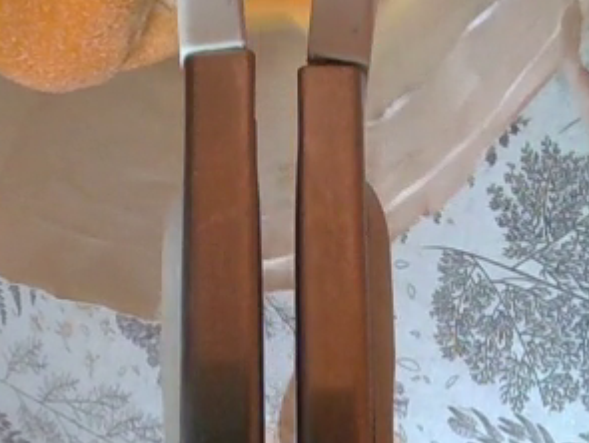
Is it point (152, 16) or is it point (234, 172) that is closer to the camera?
point (234, 172)

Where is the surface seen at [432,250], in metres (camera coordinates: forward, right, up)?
(0.331, 0.058, -0.013)

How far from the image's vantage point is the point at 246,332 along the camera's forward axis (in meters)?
0.076

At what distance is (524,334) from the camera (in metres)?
0.308

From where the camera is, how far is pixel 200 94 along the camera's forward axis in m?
0.081

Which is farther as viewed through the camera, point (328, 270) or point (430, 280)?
point (430, 280)

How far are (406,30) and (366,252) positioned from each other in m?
0.154

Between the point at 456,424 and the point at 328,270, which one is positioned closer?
the point at 328,270

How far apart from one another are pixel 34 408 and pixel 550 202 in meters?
0.357

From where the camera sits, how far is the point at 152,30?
16.4 cm

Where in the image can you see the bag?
[78,188]

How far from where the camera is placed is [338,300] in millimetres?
78

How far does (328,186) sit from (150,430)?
384 millimetres

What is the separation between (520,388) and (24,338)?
1.081 ft

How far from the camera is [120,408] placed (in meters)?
0.449

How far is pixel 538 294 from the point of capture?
30.5 cm

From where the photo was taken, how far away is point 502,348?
0.313 m

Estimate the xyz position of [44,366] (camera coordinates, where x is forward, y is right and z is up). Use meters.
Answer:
(0.491, -0.161, -0.094)
